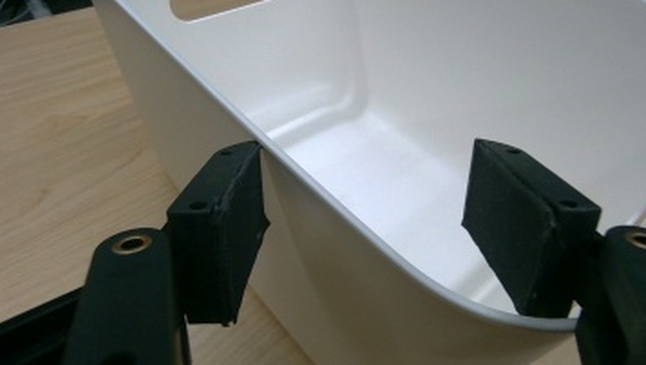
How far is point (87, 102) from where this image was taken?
13.01 inches

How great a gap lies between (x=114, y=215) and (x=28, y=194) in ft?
0.202

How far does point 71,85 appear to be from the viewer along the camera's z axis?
344 mm

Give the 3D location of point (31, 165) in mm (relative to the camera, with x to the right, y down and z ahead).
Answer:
(-202, -12, 282)

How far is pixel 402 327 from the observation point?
0.094m

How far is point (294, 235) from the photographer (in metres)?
0.121

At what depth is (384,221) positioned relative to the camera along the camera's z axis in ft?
0.823

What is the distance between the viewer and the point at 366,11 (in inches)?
11.87

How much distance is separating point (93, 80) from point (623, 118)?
1.305ft

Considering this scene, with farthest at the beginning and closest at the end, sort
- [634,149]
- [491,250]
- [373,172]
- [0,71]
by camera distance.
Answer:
[0,71]
[373,172]
[634,149]
[491,250]

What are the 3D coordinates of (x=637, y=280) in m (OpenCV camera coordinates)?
(0.049, 0.015, 0.058)

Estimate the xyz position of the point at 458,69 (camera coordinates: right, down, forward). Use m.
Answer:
(0.095, -0.079, 0.269)

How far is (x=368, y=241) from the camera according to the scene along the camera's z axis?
0.087 meters

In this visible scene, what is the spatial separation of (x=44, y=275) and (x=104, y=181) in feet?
0.235

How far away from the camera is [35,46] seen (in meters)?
0.381

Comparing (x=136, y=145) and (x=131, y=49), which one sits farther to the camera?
(x=136, y=145)

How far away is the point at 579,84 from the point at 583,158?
0.146ft

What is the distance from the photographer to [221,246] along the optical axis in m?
0.075

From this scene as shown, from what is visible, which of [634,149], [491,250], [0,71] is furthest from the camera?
[0,71]

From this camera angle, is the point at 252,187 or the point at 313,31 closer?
the point at 252,187

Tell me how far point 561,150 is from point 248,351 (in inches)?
8.68

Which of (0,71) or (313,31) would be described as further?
(0,71)

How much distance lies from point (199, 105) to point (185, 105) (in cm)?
2.2
